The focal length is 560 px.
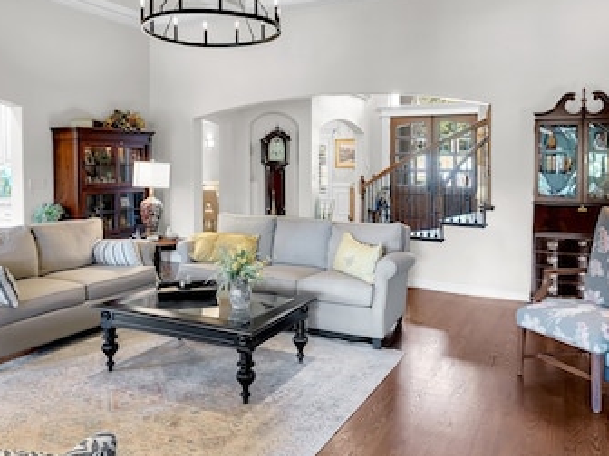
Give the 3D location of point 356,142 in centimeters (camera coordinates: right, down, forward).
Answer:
(104, -177, 1142)

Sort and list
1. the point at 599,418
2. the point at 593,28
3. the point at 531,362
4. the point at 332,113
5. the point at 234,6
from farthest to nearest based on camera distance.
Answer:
1. the point at 332,113
2. the point at 234,6
3. the point at 593,28
4. the point at 531,362
5. the point at 599,418

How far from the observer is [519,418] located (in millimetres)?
3398

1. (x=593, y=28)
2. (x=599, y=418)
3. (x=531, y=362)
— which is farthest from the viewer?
(x=593, y=28)

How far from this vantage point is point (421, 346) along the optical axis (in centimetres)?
470

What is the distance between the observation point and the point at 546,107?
232 inches

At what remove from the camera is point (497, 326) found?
17.3 ft

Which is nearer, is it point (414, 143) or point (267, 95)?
point (267, 95)

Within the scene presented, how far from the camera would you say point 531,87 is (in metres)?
5.93

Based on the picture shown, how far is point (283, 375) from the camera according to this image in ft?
13.1

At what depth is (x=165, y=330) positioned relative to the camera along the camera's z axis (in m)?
3.77

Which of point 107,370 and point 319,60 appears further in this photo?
point 319,60

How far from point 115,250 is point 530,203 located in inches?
169

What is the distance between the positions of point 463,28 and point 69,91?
4.83 meters

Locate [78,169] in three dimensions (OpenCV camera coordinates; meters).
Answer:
(-2.75, -0.73, 6.76)

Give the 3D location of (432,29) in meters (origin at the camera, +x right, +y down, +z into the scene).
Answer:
(1.45, -2.27, 6.31)

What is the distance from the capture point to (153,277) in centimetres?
535

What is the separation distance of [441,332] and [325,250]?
1.27m

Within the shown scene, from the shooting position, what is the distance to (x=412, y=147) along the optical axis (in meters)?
11.2

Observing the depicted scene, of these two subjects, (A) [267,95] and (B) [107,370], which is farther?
(A) [267,95]

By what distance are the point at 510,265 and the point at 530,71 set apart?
6.87ft

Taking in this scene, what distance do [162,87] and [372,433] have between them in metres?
6.36

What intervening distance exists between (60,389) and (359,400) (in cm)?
191
